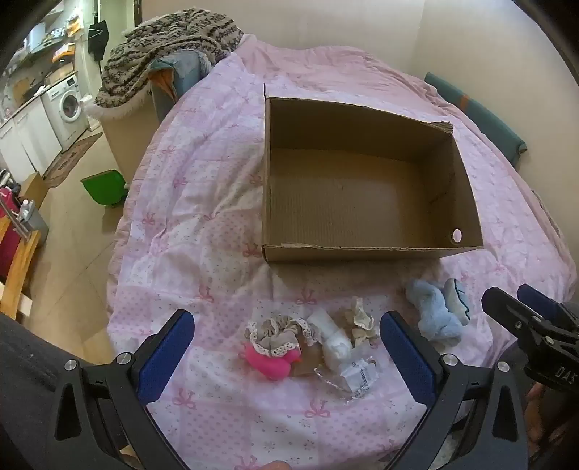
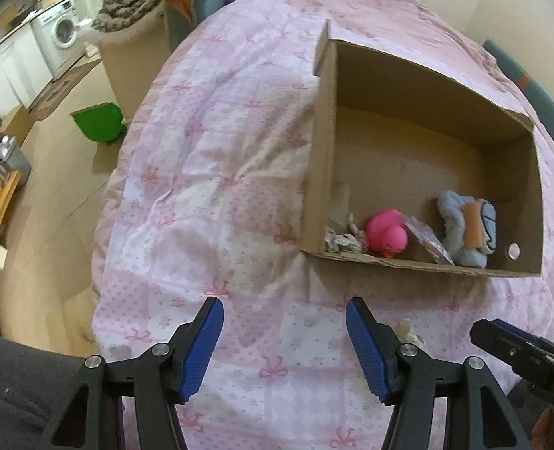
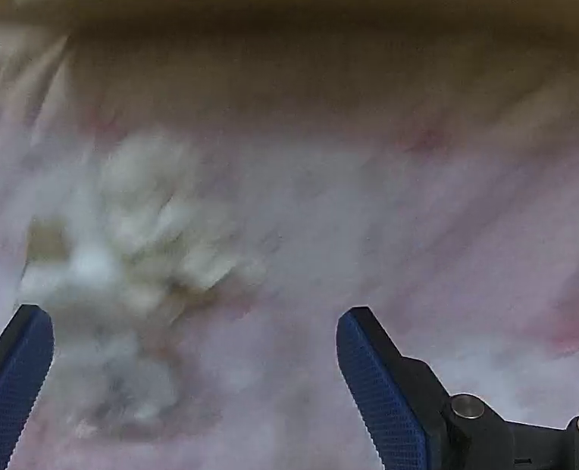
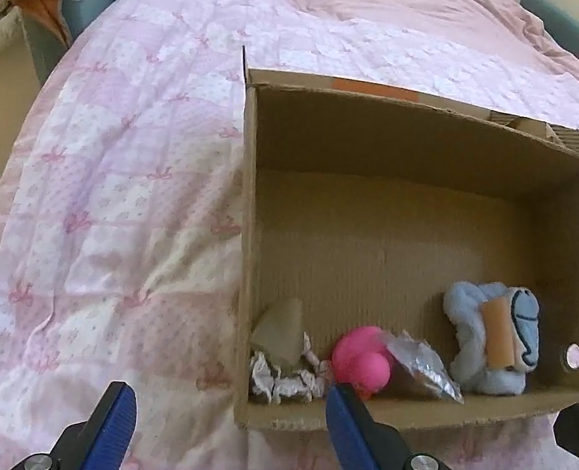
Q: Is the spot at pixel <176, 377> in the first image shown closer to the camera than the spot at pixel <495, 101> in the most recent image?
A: Yes
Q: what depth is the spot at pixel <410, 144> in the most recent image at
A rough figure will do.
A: 260 millimeters
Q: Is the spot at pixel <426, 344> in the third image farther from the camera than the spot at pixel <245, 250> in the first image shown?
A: No
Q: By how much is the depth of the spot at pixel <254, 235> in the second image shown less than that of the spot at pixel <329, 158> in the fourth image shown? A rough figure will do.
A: 57 millimeters
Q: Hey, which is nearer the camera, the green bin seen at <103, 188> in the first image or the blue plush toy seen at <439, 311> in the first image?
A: The blue plush toy
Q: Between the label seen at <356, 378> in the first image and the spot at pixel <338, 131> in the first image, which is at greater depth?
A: The spot at pixel <338, 131> in the first image
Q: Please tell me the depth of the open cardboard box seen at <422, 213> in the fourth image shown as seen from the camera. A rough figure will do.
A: 312 millimeters
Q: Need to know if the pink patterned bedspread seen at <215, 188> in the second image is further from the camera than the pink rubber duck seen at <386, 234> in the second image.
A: Yes
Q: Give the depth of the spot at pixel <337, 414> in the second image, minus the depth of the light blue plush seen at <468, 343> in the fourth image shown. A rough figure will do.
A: -99 millimeters
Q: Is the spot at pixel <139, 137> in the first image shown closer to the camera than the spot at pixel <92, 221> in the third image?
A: No
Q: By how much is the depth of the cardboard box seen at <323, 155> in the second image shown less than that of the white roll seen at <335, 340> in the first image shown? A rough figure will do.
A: 37 millimeters
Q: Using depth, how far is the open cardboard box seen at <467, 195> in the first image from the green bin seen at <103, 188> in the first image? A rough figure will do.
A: 1293 millimeters
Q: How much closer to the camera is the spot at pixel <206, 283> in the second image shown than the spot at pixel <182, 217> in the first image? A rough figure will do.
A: 89 millimeters
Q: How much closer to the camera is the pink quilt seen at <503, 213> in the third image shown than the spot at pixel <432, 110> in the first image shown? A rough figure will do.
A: 686 millimeters
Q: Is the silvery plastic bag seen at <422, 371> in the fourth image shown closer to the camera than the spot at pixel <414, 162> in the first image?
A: Yes
